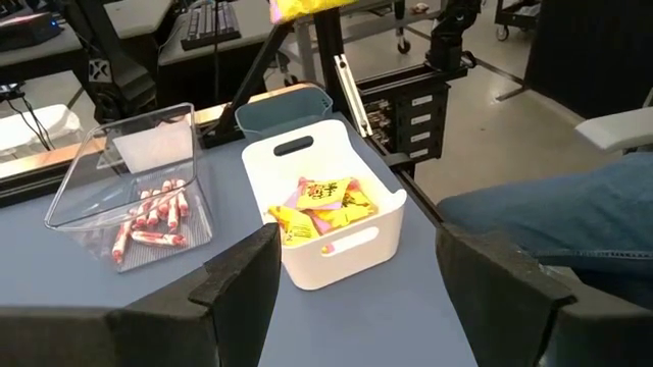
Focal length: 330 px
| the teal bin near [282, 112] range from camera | 589 mm |
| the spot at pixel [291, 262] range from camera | 306 mm |
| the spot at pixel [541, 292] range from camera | 62 mm |
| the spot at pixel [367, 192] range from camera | 406 mm |
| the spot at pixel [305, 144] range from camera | 452 mm |
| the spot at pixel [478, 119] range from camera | 2047 mm |
